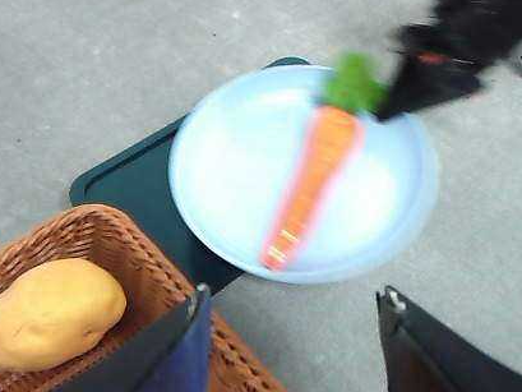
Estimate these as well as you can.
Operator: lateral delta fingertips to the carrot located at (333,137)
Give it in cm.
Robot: 3.0 centimeters right.
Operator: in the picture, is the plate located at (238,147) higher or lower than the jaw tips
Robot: Higher.
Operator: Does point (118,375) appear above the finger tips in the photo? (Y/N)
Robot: N.
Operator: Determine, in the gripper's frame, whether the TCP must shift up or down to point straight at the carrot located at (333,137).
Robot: Down.
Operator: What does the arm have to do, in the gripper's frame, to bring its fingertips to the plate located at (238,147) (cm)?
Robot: 5.0 centimeters left, 6.6 centimeters down and 35.5 centimeters forward.
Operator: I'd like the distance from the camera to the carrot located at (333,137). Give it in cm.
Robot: Around 47.7 centimeters.
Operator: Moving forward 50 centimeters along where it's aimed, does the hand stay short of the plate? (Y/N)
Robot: N.
